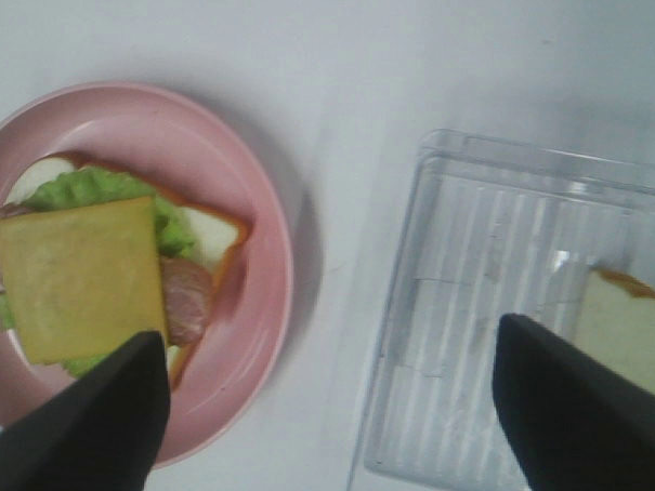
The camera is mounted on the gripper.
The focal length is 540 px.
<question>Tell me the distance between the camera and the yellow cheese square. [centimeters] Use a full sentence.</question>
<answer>Relative to the camera, the yellow cheese square sits at a depth of 29.5 cm.</answer>
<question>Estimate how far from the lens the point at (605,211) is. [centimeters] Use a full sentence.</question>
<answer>Looking through the camera, the point at (605,211) is about 29.3 cm away.</answer>
